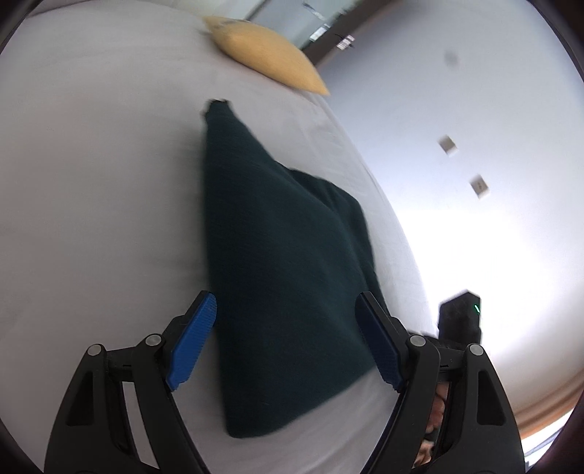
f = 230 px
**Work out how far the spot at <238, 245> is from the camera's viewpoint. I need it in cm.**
17.3 centimeters

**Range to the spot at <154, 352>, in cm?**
6.4 centimeters

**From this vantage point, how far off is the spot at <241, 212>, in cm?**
18.2 centimeters

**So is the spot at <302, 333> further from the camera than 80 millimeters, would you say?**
Yes

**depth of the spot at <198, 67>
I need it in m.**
0.380 meters

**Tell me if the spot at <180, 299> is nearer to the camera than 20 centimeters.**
Yes

